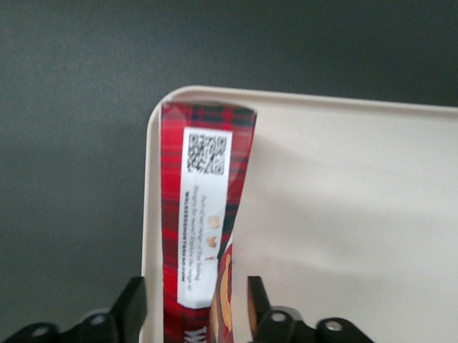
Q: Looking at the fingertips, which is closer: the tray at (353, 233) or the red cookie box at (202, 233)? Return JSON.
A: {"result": "red cookie box"}
